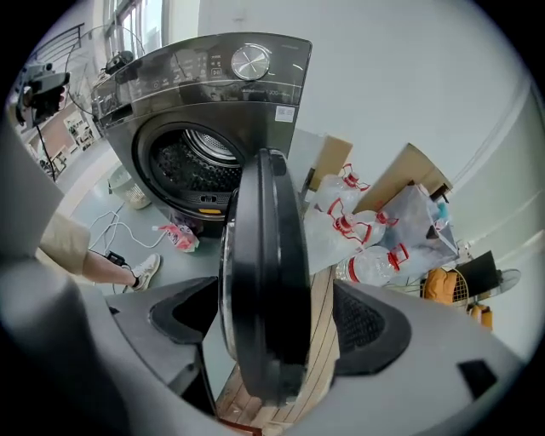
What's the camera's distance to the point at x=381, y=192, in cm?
92.9 cm
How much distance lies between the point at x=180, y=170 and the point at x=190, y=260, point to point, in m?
0.518 m
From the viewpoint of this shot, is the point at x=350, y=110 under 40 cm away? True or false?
False
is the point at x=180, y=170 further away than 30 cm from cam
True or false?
True
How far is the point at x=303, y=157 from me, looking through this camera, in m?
0.833 m
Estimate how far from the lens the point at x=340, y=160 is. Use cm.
87.5 cm
